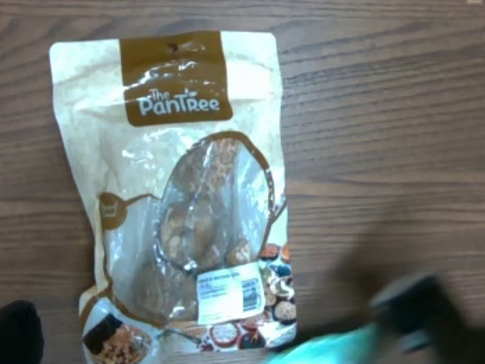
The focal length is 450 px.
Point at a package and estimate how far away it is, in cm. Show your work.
Location: (168, 99)
Endpoints: (163, 37), (189, 351)
Span in the image = sqrt((189 - 163)**2 + (351 - 37)**2) = 315 px
Actual span ~ 21.7 cm
Distance from the camera = focal length * actual span / span in the image = 450 * 21.7 / 315 = 31.0 cm
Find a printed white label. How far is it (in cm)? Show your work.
Location: (231, 286)
Endpoints: (197, 300), (261, 287)
Span in the image = sqrt((261 - 197)**2 + (300 - 287)**2) = 65 px
Actual span ~ 4.6 cm
Distance from the camera = focal length * actual span / span in the image = 450 * 4.6 / 65 = 31.8 cm
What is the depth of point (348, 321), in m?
0.36
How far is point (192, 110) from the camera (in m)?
0.30
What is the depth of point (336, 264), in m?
0.35
